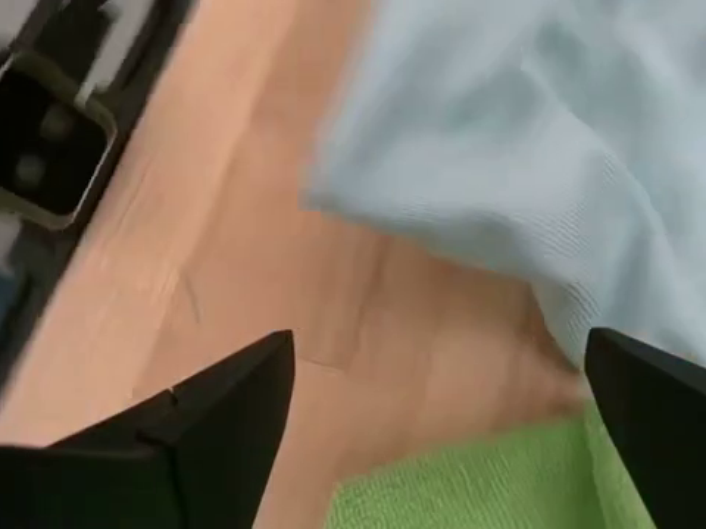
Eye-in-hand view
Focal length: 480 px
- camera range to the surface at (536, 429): 13.6 centimetres
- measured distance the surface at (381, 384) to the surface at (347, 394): 1.1 centimetres
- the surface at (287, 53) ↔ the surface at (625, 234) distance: 14.5 centimetres
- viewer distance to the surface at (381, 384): 15.3 centimetres
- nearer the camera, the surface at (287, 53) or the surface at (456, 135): the surface at (456, 135)
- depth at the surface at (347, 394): 15.4 centimetres
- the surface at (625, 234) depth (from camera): 13.7 centimetres
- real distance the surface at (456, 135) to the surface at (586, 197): 4.5 centimetres
